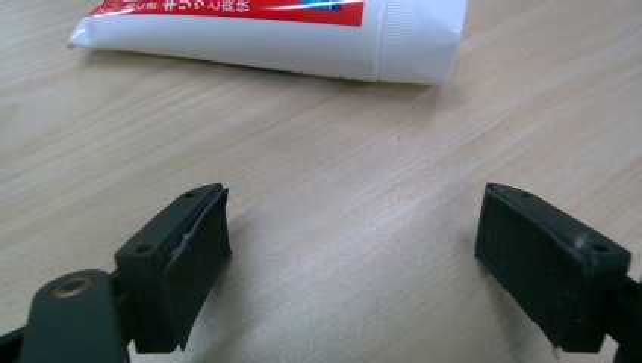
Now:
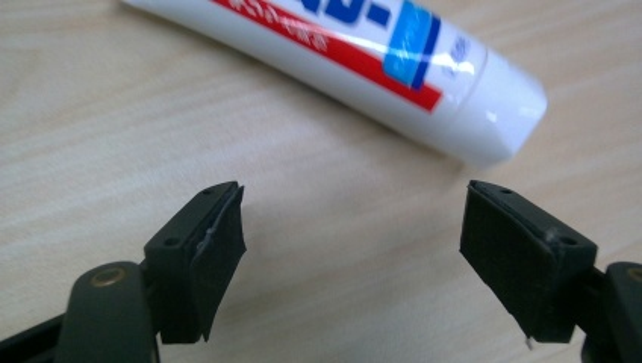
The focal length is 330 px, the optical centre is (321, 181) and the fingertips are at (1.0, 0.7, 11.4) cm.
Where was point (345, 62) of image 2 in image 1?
[268, 14]
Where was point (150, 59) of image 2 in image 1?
[112, 88]
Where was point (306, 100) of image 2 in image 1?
[261, 85]
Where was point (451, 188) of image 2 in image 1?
[432, 120]
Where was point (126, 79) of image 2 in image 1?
[90, 107]
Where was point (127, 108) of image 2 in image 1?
[92, 127]
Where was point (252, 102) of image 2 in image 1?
[208, 97]
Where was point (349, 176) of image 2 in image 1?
[315, 135]
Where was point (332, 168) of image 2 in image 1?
[296, 132]
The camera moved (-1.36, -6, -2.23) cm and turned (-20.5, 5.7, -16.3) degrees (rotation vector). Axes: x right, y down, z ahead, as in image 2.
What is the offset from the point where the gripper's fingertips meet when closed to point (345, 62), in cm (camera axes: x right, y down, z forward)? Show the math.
Match in image 1: (268, 14)
Lens distortion: small
With the camera's turn undone = (268, 14) rotated by (20.5, -5.7, 16.3) degrees = (298, -199)
Parallax in y = -199 − 62 = -261 px
Pixels from centre = -199 − 181 = -380 px
Depth = (focal length × move down − pixels from centre × move ahead) / parallax = (330 × (-6) − (-380) × (-2.23)) / (-261) = (-1980 − 847.4) / (-261) = -2827.4 / (-261) = 10.8 cm
Right of the camera = (x − centre x) × depth / focal length = (345 − 321) × 10.8 / 330 = 0.8 cm
Down from the camera = (y − centre y) × depth / focal length = (62 − 181) × 10.8 / 330 = -3.9 cm
Offset = (right, down, depth) − fingertips = (0.8, -3.9, 10.8) − (1.0, 0.7, 11.4) = (-0.2, -4.6, -0.6) cm
Would the fingertips close on that exact spot? no
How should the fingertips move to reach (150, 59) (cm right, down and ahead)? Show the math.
Match in image 1: (112, 88)
Lens distortion: small
With the camera's turn undone = (112, 88) rotated by (20.5, -5.7, 16.3) degrees = (70, -161)
Parallax in y = -161 − 59 = -220 px
Pixels from centre = -161 − 181 = -342 px
Depth = (focal length × move down − pixels from centre × move ahead) / parallax = (330 × (-6) − (-342) × (-2.23)) / (-220) = (-1980 − 762.66) / (-220) = -2742.66 / (-220) = 12.5 cm
Right of the camera = (x − centre x) × depth / focal length = (150 − 321) × 12.5 / 330 = -6.5 cm
Down from the camera = (y − centre y) × depth / focal length = (59 − 181) × 12.5 / 330 = -4.6 cm
Offset = (right, down, depth) − fingertips = (-6.5, -4.6, 12.5) − (1.0, 0.7, 11.4) = (-7.5, -5.3, 1.1) cm
Would the fingertips close on that exact spot? no
